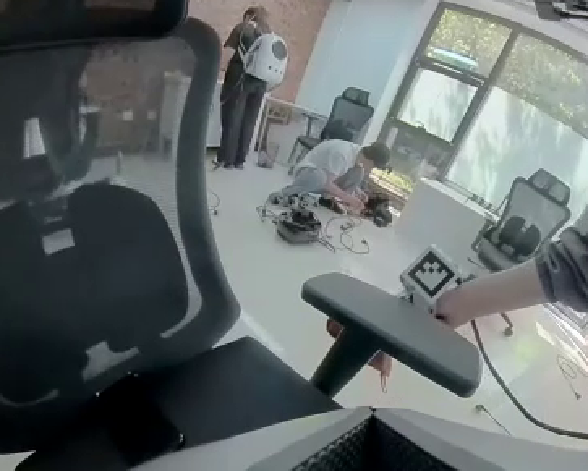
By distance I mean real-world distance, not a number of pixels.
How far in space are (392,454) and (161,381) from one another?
0.411m

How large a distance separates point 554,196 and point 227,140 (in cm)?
280.3

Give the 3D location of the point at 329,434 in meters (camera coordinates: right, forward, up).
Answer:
(0.009, 0.070, -0.071)

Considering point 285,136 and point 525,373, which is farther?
point 285,136

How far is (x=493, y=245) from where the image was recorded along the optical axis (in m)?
1.392

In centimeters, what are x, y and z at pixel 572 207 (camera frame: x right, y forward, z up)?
(270.2, 148.3, 47.6)

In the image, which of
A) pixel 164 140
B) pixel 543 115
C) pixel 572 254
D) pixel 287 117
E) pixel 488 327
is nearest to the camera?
pixel 572 254

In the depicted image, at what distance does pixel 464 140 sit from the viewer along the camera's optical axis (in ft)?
7.280

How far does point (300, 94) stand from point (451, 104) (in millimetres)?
1883

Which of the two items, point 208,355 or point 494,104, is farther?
point 494,104

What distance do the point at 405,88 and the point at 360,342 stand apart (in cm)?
316.5

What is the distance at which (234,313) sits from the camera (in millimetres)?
459

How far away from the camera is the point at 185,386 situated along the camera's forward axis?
343 mm

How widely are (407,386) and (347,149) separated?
1.690m

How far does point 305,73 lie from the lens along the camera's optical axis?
3125 millimetres

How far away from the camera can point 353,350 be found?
29.3 centimetres

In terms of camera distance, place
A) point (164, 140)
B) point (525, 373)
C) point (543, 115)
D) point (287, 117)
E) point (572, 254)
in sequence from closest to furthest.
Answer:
point (572, 254)
point (164, 140)
point (525, 373)
point (543, 115)
point (287, 117)

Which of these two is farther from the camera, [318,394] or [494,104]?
[494,104]

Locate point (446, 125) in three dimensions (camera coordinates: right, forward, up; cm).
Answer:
(157.6, 233.5, 131.6)

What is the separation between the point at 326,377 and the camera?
34.0 cm

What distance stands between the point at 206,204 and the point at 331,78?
3.194 m

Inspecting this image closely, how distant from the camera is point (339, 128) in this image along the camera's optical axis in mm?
2582

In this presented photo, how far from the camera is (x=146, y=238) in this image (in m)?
0.350
